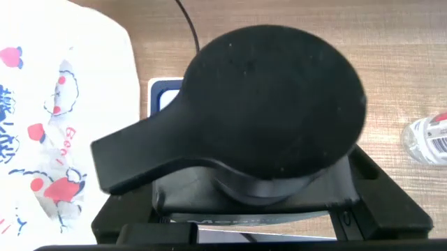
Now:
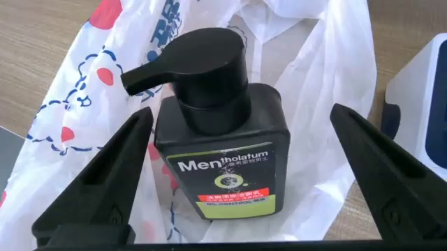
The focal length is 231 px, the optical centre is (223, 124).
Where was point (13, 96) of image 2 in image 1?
out of view
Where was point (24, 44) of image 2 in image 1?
out of view
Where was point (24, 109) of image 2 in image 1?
out of view
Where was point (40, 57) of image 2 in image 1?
out of view
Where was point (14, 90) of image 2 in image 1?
out of view
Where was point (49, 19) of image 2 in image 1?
out of view
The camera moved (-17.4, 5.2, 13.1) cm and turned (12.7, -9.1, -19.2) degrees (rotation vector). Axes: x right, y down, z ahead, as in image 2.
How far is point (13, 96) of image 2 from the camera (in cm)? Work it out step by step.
Match in image 1: out of view, so can't triangulate
Depth ≈ 27.4 cm
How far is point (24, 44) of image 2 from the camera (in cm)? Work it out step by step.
Match in image 1: out of view, so can't triangulate
Depth ≈ 31.5 cm
